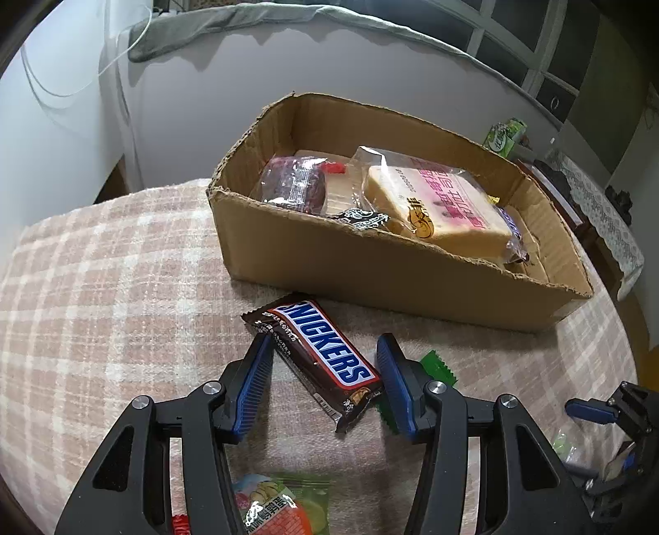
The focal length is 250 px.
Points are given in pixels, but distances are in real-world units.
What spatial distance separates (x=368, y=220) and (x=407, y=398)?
93 mm

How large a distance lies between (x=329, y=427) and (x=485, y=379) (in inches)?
4.08

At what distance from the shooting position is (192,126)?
1.512 feet

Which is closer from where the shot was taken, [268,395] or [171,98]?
[268,395]

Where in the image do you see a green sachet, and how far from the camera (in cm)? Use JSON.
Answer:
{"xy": [437, 366], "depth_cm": 12.6}

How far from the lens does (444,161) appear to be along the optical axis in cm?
21.7

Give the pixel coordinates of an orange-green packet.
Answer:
(280, 506)

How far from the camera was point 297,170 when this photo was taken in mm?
146

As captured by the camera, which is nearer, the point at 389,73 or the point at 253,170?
the point at 253,170

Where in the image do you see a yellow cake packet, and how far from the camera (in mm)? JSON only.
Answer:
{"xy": [437, 205], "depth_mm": 138}

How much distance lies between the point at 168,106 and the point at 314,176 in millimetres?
532

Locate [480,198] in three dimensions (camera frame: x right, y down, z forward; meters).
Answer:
(0.122, -0.060, 0.167)

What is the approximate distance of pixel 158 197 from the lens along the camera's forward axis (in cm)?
17.0

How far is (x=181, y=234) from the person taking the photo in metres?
0.155

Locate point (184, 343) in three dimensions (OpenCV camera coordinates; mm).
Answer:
(-75, 37, 116)

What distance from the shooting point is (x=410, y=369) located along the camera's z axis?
9.0cm

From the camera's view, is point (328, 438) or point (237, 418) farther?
point (328, 438)

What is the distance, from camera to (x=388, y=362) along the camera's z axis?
0.101 meters

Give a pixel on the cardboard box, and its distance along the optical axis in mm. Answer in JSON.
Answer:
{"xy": [371, 280], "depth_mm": 117}

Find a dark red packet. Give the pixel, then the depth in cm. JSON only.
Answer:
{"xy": [297, 185], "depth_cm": 14.0}

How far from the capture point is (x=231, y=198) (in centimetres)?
9.1

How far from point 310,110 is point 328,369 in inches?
8.38
